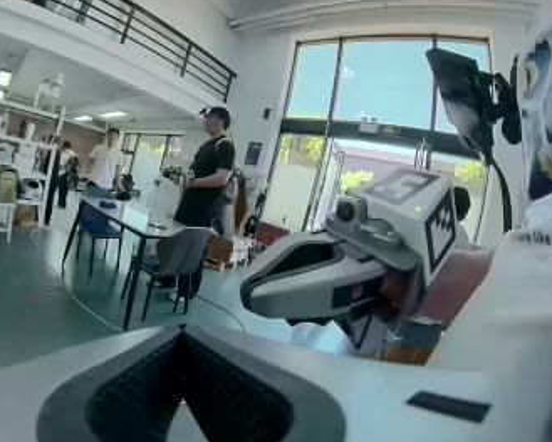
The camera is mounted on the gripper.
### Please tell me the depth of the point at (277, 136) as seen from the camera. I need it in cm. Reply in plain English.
The estimated depth of the point at (277, 136) from the camera is 492.6cm.

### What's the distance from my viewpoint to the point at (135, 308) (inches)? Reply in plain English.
Along the camera's viewing axis, the point at (135, 308) is 72.2in out.

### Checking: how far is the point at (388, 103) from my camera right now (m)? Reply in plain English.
The point at (388, 103) is at a depth of 4.238m.

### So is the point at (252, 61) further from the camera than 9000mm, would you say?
Nope

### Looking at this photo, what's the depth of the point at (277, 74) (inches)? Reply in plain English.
The point at (277, 74) lies at roughly 189.2in from the camera.

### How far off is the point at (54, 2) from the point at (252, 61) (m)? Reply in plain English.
The actual distance between the point at (252, 61) and the point at (54, 2) is close to 4.012m.

